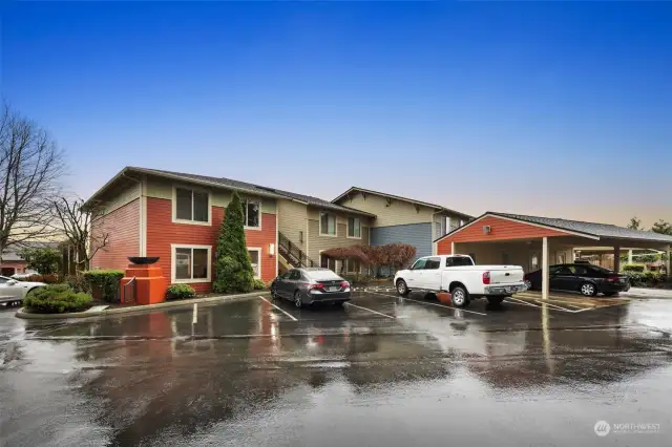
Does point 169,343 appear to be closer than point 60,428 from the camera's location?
No

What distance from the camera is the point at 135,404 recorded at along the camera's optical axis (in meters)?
4.64

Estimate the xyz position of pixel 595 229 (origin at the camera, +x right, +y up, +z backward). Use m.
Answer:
(13.50, -0.30, -18.56)

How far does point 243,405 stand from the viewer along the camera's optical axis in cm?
456

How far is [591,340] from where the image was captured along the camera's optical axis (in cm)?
838

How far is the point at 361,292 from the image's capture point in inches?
774

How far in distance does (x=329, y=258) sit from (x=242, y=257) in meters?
9.32

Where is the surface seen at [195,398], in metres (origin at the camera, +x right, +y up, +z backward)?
(-1.90, -2.36, -4.83)

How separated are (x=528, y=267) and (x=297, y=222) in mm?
18966

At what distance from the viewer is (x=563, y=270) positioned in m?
18.2

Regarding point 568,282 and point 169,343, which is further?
point 568,282

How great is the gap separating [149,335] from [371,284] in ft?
54.8

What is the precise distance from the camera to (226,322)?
10922 millimetres

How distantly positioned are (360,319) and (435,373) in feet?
17.9

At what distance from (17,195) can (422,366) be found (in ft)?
113

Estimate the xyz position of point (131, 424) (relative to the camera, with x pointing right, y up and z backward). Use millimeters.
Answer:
(-2328, -2292, -4074)

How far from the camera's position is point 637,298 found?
16844 millimetres

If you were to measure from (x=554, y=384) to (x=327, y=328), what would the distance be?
568cm

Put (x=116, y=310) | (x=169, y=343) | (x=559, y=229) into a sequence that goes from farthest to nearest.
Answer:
1. (x=559, y=229)
2. (x=116, y=310)
3. (x=169, y=343)

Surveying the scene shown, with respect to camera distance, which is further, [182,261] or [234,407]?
[182,261]

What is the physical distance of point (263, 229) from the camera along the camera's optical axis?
21.7 metres

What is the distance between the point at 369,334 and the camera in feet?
29.8

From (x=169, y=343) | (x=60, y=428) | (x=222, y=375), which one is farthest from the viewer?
(x=169, y=343)
